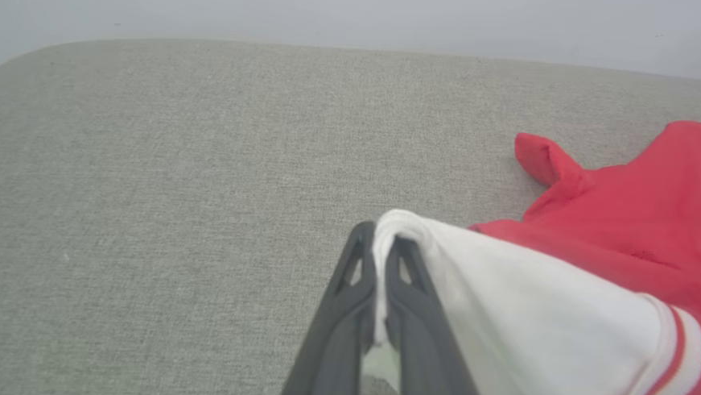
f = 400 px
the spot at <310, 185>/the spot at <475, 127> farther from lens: The spot at <475, 127>
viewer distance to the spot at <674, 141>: 0.237 meters
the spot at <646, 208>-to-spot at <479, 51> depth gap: 0.332 meters
